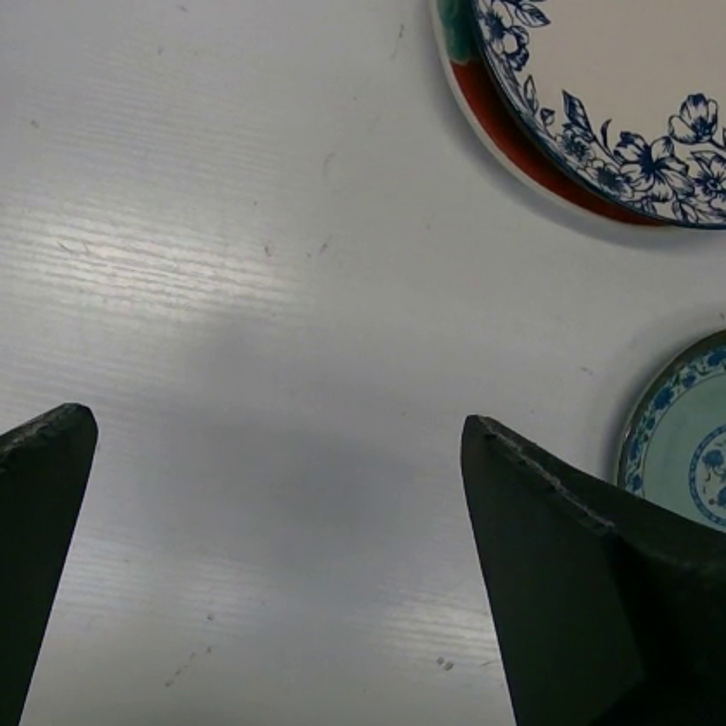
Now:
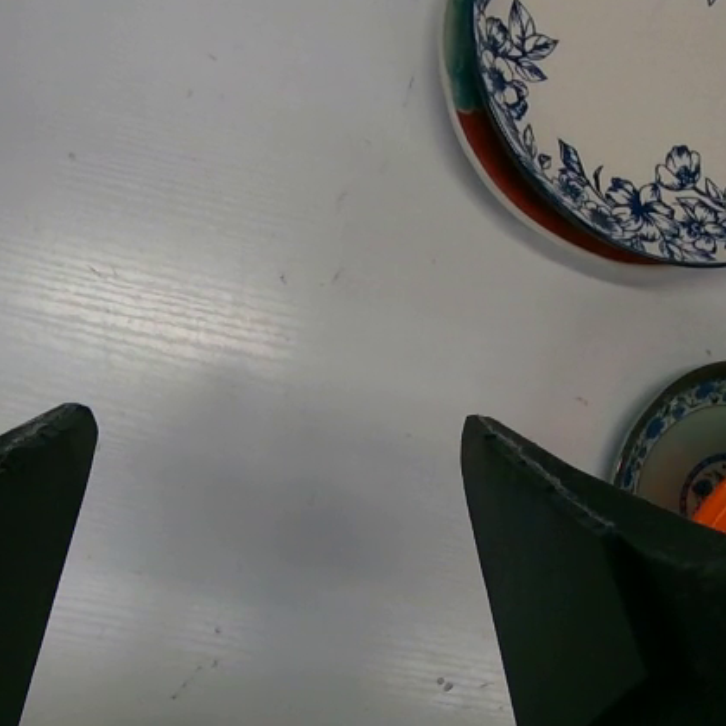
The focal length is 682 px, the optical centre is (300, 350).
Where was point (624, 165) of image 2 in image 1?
[635, 117]
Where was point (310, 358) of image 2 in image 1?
[298, 335]
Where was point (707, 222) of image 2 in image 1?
[725, 178]
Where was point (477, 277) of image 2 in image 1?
[476, 243]
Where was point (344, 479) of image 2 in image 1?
[337, 460]
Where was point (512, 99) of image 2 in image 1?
[512, 47]
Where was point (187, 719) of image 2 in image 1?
[182, 707]
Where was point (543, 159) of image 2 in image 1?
[546, 114]
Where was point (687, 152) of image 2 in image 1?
[703, 101]
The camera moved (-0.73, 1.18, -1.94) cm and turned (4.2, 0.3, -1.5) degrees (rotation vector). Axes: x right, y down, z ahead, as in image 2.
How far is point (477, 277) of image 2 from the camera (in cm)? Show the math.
Same point in image 1: (476, 243)
Lens distortion: small
With the camera's turn undone = (476, 243) rotated by (-4.2, -0.3, 1.5) degrees = (473, 298)
Parallax in y = 298 - 277 = 21 px
Pixels from centre = 298 - 350 = -52 px
Depth = (focal length × move down - pixels from centre × move ahead) / parallax = (682 × 1.18 - (-52) × (-1.94)) / 21 = (804.76 - 100.88) / 21 = 703.88 / 21 = 33.5 cm
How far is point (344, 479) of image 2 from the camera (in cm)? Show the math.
Same point in image 1: (337, 460)
Lens distortion: small
With the camera's turn undone = (337, 460) rotated by (-4.2, -0.3, 1.5) degrees = (330, 513)
Parallax in y = 513 - 479 = 34 px
Pixels from centre = 513 - 350 = 163 px
Depth = (focal length × move down - pixels from centre × move ahead) / parallax = (682 × 1.18 - 163 × (-1.94)) / 34 = (804.76 - (-316.22)) / 34 = 1120.98 / 34 = 33.0 cm
